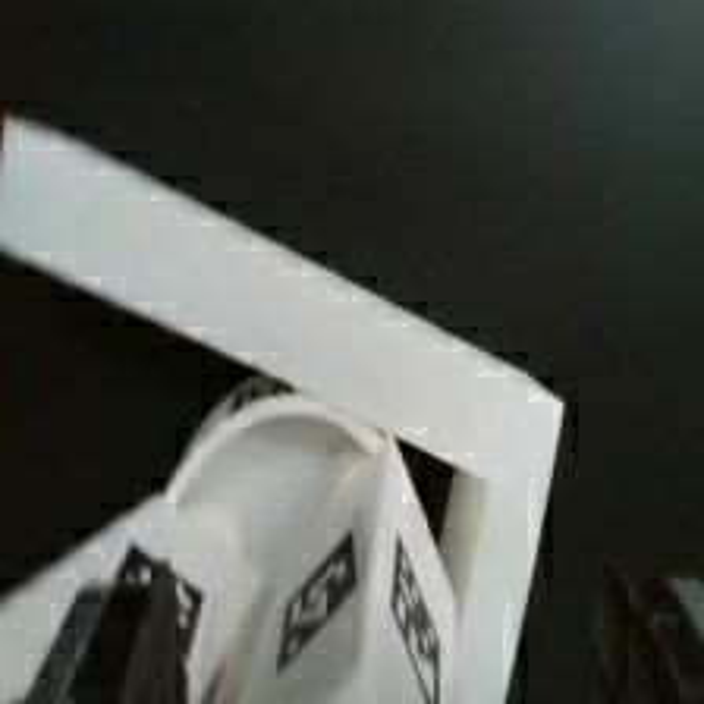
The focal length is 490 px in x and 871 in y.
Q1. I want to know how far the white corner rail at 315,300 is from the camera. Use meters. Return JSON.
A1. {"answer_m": 0.147}

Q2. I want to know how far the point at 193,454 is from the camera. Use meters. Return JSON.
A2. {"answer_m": 0.154}

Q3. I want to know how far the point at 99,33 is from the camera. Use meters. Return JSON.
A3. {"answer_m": 0.162}

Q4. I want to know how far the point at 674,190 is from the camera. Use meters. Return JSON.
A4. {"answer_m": 0.187}

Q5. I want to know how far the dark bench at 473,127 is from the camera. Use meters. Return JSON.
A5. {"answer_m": 0.177}

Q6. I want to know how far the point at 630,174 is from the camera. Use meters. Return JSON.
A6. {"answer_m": 0.185}

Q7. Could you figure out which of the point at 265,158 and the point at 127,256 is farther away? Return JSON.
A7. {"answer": "point at 265,158"}

